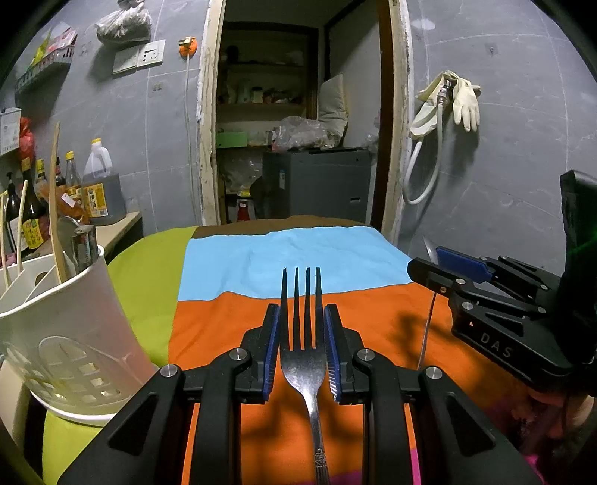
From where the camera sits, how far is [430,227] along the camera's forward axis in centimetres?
83.3

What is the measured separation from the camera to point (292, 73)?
1.547 metres

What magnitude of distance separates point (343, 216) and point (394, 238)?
1.269ft

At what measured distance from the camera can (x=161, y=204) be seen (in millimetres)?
594

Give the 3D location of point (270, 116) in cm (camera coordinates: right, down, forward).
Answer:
(-24.8, -115.9, 170.8)

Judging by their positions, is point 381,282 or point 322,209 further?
point 322,209

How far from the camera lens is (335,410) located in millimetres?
140

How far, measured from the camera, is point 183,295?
0.239m

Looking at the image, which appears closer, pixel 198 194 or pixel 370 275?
pixel 370 275

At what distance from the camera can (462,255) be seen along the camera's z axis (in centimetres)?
15.4

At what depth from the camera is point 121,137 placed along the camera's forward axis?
454mm

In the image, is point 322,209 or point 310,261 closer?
point 310,261

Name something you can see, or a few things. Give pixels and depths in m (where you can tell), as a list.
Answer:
- fork [303, 358]: 0.102 m
- white utensil holder [63, 328]

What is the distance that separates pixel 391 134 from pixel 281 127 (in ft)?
1.934

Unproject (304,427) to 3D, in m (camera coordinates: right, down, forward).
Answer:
(0.003, 0.124, 0.127)

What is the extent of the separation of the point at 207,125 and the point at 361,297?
61.5 cm

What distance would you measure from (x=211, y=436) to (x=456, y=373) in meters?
0.215

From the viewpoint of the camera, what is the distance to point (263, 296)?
254mm
